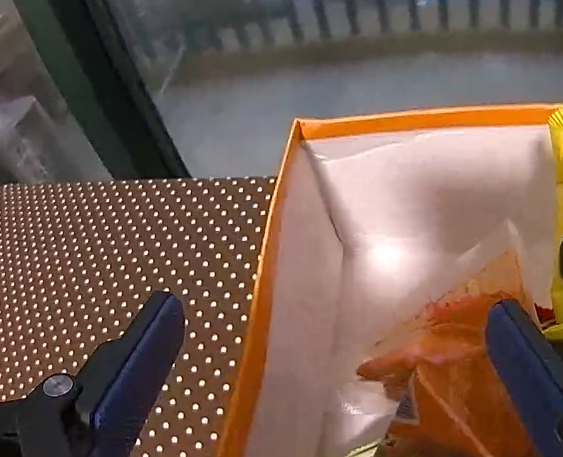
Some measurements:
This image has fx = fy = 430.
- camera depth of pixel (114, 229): 37.1 cm.
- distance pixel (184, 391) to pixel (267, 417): 13.5 cm.
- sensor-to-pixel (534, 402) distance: 6.9 cm.
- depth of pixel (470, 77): 44.6 cm.
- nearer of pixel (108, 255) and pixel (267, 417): Pixel (267, 417).
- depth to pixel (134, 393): 8.5 cm.
